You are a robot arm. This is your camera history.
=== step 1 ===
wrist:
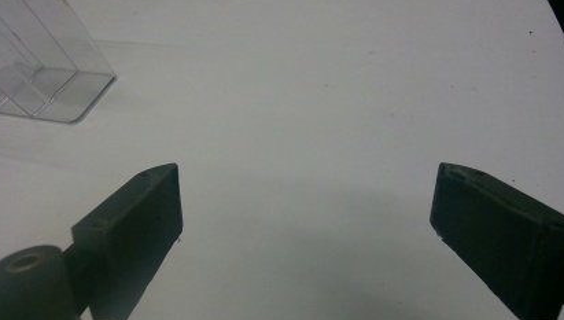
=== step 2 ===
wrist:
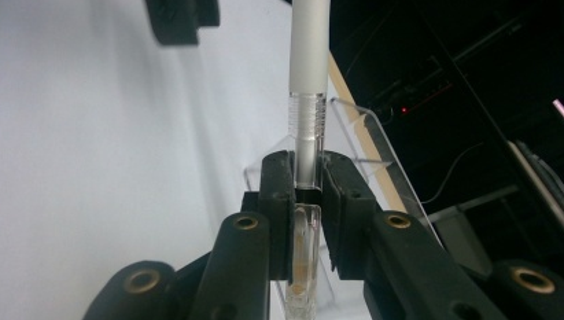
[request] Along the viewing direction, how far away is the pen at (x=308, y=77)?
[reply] Roughly 9.4 centimetres.
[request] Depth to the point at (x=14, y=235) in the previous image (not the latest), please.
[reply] About 17.3 centimetres from the camera.
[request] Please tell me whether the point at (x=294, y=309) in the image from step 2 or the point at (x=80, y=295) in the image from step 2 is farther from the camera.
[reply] It would be the point at (x=80, y=295) in the image from step 2.
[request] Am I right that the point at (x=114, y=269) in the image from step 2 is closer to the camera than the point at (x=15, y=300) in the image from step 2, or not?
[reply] No.
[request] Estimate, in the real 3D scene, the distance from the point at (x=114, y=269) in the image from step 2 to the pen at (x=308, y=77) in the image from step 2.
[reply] Estimated: 14.2 centimetres.
